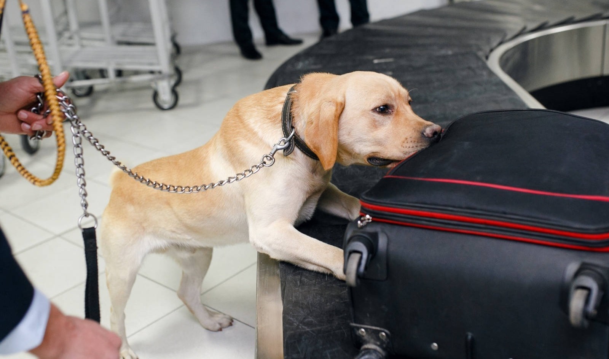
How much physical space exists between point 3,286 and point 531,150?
35.1 inches

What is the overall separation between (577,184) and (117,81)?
4.04m

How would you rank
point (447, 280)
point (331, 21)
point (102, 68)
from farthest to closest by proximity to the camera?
point (331, 21)
point (102, 68)
point (447, 280)

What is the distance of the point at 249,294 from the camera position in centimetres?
215

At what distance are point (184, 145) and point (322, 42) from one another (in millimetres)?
1146

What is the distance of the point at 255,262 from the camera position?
2338 millimetres

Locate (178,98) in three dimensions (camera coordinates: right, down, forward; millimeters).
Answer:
(-1082, -699, 4699)

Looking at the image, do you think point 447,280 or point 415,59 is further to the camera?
point 415,59

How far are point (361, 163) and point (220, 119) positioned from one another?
2.83 metres

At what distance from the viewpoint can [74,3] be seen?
16.3 feet

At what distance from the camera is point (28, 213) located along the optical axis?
292 centimetres

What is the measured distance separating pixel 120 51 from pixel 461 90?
308cm

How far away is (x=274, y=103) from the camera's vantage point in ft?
5.03

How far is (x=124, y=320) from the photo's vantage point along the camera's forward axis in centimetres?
176

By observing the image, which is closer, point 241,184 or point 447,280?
point 447,280

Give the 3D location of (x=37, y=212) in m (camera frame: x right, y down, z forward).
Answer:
(-1.43, 0.18, 2.92)

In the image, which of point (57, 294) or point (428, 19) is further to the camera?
point (428, 19)

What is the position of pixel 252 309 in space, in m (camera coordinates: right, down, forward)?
(-0.20, 0.49, 2.06)

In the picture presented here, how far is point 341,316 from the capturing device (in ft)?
3.95

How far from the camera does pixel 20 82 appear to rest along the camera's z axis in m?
1.33

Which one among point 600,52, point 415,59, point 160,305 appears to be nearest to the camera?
point 160,305

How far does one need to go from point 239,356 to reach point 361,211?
0.97 m

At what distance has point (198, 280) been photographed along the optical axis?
189cm
